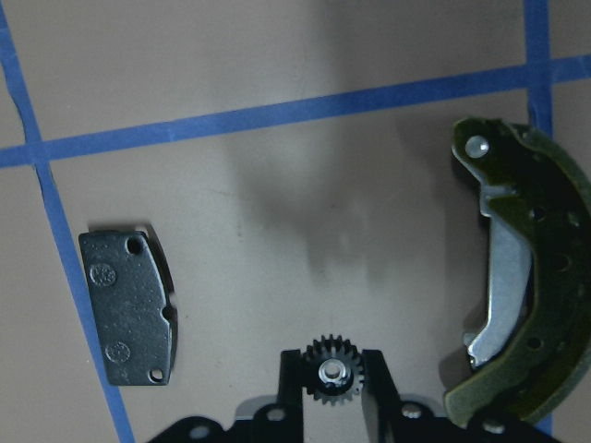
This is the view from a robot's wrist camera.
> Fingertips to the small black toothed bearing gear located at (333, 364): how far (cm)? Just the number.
1.6
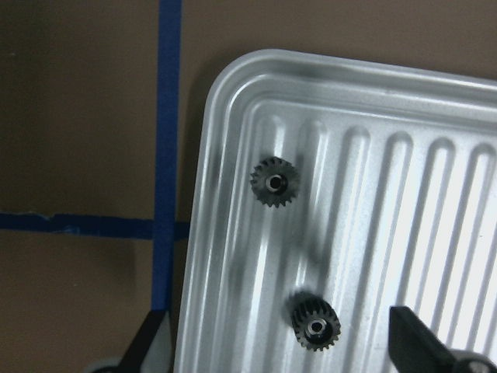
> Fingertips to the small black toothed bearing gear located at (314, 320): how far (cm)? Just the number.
2.9
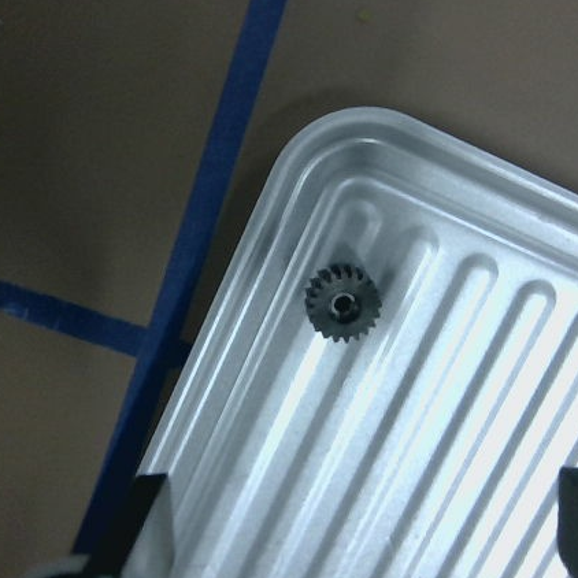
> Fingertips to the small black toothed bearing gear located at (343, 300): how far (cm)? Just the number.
5.3
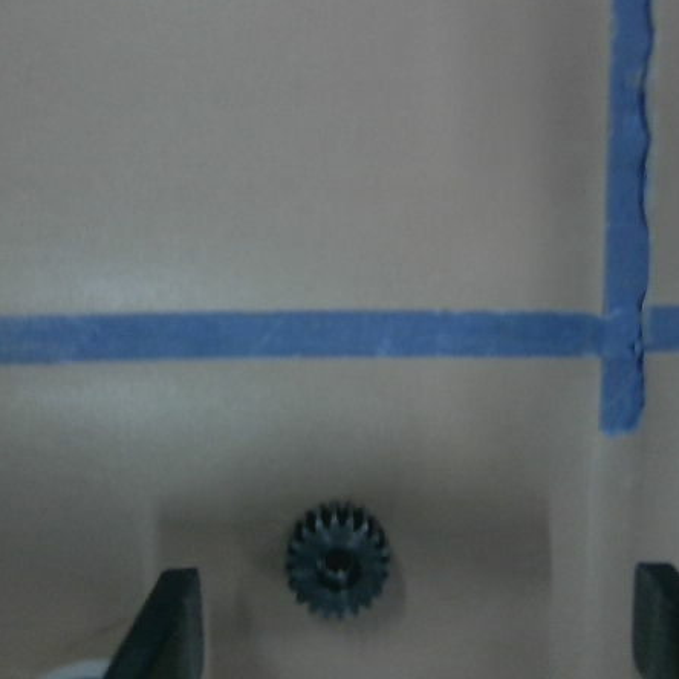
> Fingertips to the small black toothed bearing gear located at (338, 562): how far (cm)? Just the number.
2.1
